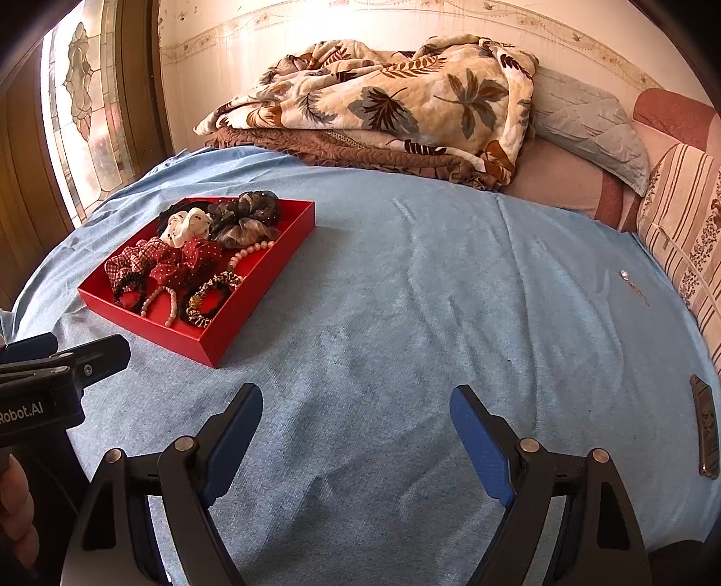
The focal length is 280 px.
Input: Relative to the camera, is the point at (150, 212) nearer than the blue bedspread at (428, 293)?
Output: No.
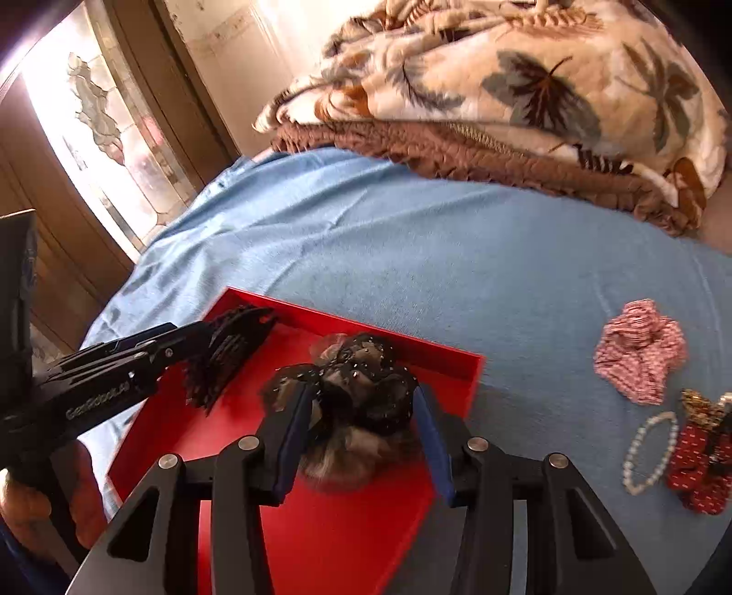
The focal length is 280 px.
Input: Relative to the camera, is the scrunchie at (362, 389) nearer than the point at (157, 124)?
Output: Yes.
